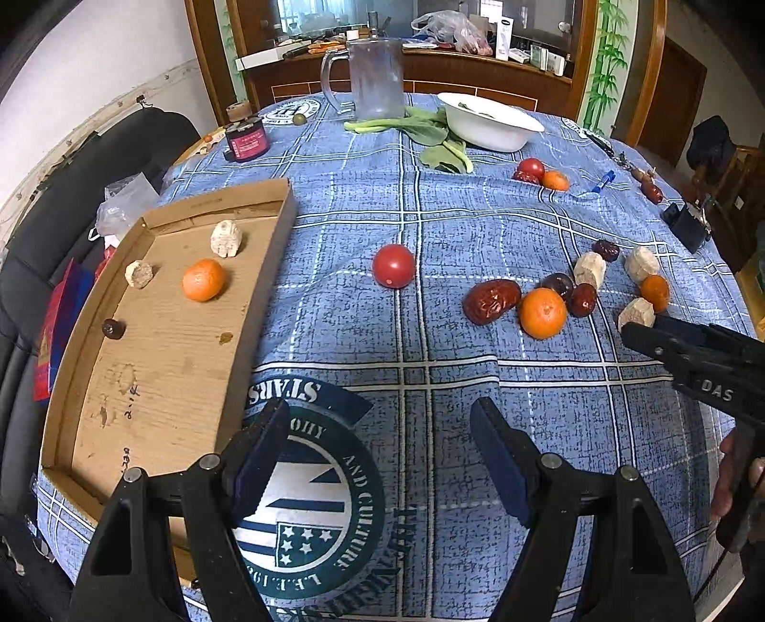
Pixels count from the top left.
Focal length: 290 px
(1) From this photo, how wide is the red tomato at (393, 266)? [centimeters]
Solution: 3 centimeters
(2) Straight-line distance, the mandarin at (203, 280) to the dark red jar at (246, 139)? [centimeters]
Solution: 27 centimeters
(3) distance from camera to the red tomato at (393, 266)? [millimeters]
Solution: 192 millimeters
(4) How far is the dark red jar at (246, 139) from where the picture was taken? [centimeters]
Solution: 32 centimeters
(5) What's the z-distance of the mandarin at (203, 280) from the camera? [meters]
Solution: 0.19 meters
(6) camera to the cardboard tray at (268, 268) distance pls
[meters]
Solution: 0.19 meters
